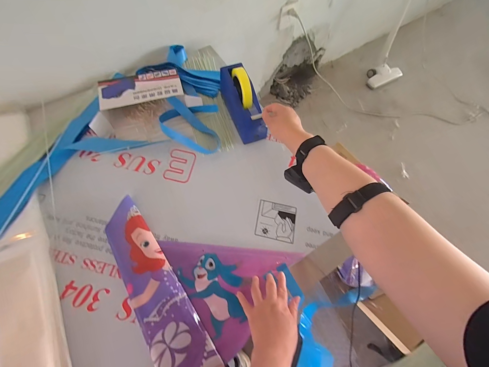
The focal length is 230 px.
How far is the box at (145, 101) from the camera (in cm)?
63.1
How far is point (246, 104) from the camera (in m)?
0.586
